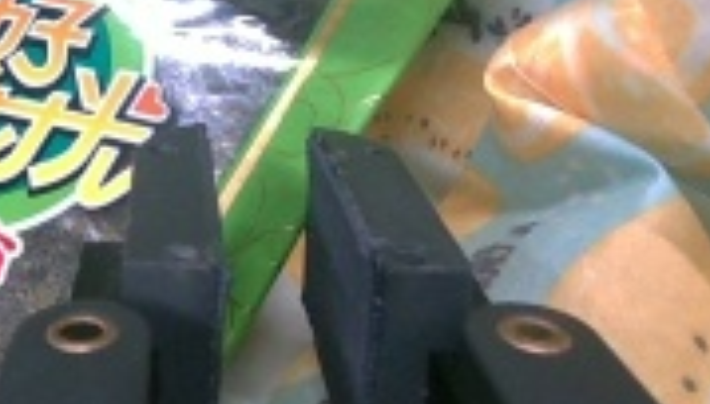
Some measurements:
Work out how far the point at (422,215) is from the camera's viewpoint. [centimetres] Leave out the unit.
7.8
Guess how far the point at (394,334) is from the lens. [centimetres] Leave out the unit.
7.1
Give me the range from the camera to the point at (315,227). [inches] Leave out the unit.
3.5
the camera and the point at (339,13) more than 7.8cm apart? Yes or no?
yes
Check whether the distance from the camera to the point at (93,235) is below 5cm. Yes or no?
no
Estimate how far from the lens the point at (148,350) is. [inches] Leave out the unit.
2.6
